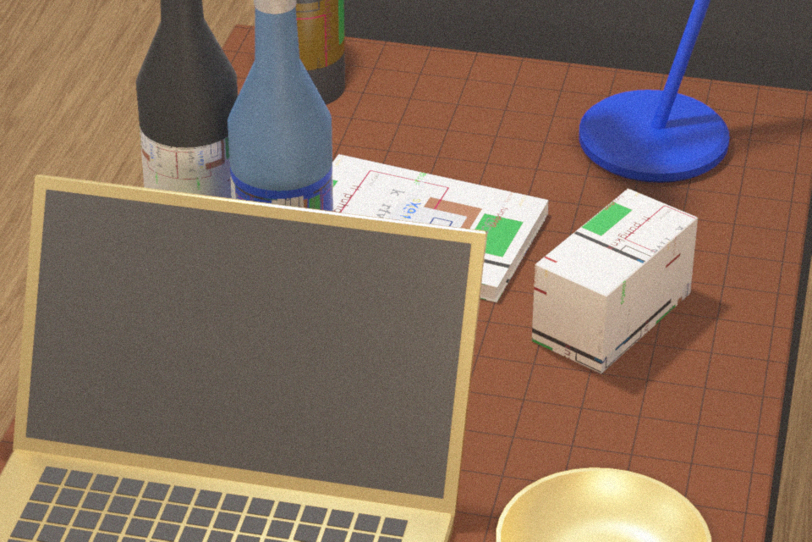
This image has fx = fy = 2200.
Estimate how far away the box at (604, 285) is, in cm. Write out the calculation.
Physical span ≈ 15.2 cm
Endpoints: (540, 344), (685, 213)
Span in the image = √((685 - 540)² + (344 - 213)²) = 195 px
Depth = focal length · physical span / span in the image = 2200 · 15.2 / 195 = 171.5 cm
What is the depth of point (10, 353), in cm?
297.7
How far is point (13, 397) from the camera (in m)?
2.903
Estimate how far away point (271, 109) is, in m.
1.574
